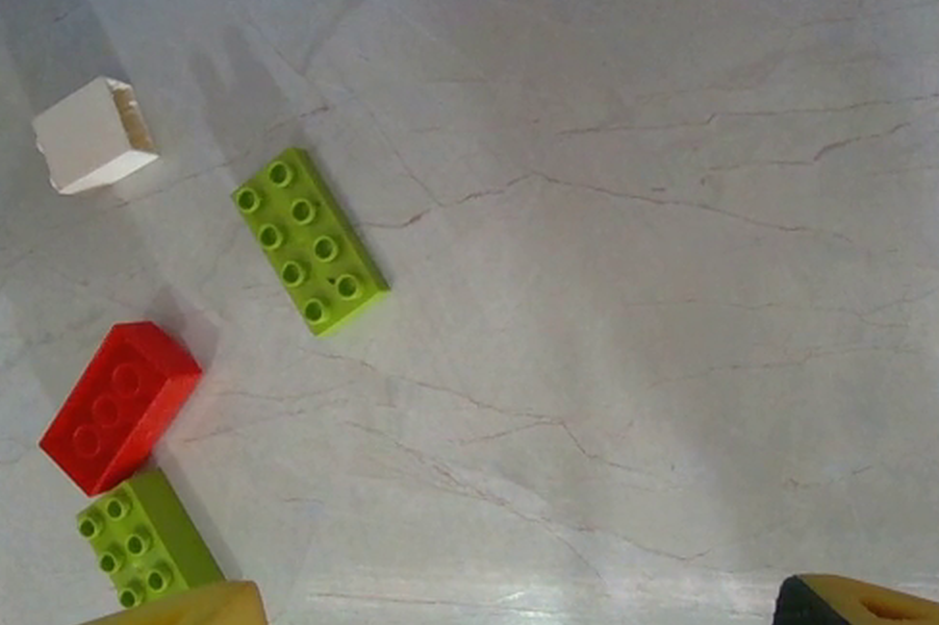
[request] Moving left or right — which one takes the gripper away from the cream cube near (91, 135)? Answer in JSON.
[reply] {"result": "right"}
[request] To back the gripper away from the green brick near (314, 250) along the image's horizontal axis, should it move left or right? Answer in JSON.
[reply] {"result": "right"}
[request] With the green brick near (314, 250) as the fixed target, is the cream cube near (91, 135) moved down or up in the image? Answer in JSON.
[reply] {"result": "down"}
